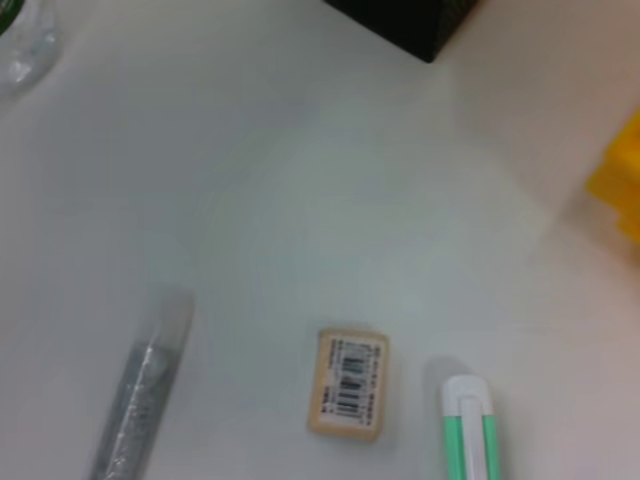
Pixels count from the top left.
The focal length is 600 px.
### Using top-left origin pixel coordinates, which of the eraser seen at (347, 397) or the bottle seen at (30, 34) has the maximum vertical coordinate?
the eraser

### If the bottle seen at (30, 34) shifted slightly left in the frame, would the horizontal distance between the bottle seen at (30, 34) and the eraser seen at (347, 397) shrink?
no

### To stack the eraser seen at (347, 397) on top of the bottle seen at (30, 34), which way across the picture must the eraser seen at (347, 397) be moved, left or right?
left

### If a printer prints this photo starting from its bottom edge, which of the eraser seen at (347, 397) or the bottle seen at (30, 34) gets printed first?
the eraser

